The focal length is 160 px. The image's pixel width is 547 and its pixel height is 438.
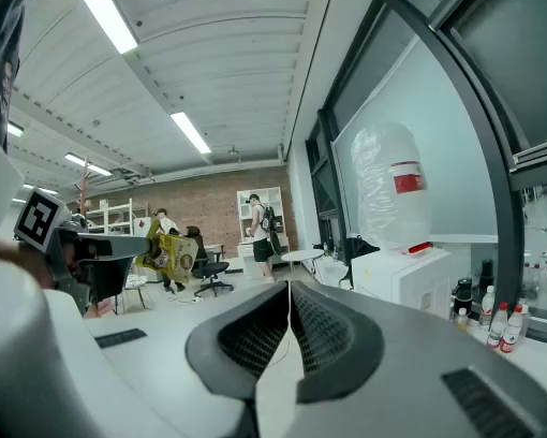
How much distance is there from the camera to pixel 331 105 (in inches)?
76.42

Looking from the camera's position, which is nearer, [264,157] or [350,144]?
[350,144]

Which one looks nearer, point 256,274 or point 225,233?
point 256,274

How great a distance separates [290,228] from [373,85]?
3.602 metres

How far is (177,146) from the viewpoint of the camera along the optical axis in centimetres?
328.9

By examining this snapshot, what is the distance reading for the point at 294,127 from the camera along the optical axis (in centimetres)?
269.6

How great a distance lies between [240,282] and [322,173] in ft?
9.414

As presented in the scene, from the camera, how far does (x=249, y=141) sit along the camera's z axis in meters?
3.576

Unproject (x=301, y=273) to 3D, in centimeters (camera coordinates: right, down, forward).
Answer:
(63.1, 124.1, 358.6)

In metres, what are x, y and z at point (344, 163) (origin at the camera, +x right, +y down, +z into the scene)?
(0.935, -0.716, 1.910)

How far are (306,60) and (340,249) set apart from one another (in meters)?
2.756

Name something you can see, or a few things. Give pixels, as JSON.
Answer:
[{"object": "packet", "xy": [162, 253]}]

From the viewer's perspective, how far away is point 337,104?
1839mm

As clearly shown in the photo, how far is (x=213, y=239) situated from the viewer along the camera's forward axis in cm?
439.6

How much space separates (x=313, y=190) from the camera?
126.10 inches

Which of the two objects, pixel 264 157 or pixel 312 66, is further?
pixel 264 157

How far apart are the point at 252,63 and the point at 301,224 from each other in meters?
3.064

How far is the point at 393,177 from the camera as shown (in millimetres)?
463
